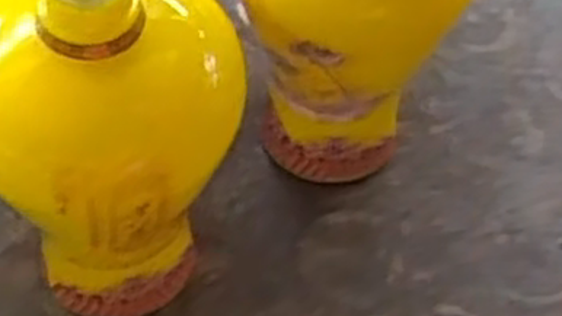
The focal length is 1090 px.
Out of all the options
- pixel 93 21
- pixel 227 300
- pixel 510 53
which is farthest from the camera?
pixel 510 53

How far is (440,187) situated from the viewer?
1.815ft

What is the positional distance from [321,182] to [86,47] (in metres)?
0.22

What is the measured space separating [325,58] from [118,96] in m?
0.09

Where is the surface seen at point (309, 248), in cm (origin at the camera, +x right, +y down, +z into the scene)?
(1.4, 4.3, 52.8)

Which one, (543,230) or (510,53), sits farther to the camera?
(510,53)

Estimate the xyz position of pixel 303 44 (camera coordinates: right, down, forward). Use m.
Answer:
(0.009, -0.045, 0.430)

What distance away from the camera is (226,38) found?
41.3cm

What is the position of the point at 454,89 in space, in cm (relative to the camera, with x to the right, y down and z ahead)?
(9.4, -3.7, 58.5)

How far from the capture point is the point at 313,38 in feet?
1.41

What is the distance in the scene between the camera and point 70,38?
351 millimetres

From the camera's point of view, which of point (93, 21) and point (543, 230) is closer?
point (93, 21)

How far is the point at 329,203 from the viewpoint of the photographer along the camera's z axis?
0.54 m

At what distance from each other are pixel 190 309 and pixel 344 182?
101 millimetres

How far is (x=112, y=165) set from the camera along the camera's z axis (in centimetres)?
37.2

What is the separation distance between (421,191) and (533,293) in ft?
0.24

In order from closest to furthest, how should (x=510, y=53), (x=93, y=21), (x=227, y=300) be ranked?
(x=93, y=21)
(x=227, y=300)
(x=510, y=53)

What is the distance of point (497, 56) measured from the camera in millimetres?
597

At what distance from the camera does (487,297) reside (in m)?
0.52

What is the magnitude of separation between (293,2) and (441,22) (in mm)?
63

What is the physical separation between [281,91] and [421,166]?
10.0 cm

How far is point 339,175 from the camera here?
546 millimetres
